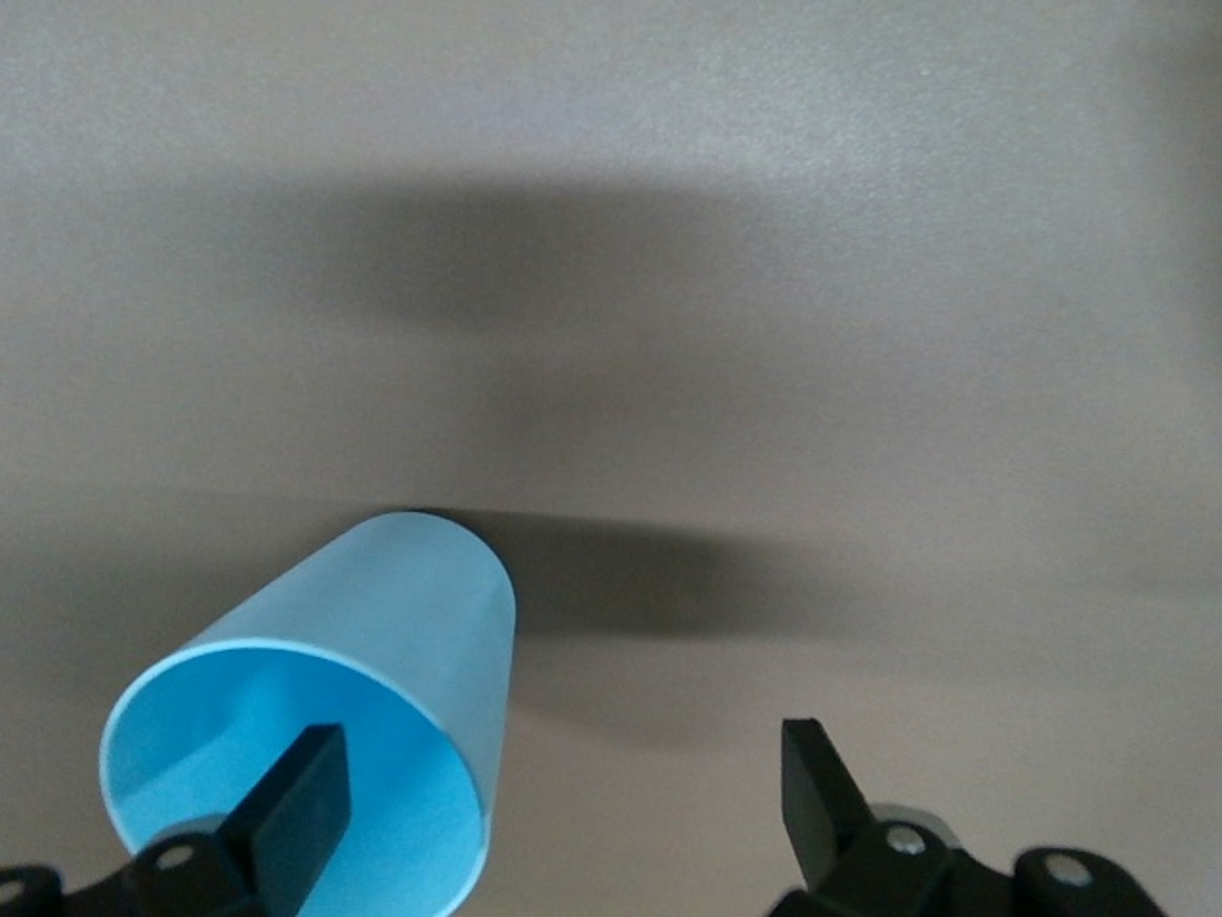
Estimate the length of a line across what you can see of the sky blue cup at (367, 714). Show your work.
True span ≈ 7.3 cm
Edge pixels: (131, 687), (503, 731)
Span in pixels = sqrt((503 - 131)^2 + (731 - 687)^2) = 375 px
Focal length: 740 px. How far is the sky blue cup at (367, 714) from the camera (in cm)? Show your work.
Depth = focal length * true span / span in pixels = 740 * 7.3 / 375 = 14.4 cm
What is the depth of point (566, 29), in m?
0.167
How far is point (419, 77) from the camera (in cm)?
17.2
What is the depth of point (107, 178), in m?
0.184
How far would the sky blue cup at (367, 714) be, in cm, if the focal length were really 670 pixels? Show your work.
Depth = focal length * true span / span in pixels = 670 * 7.3 / 375 = 13.0 cm
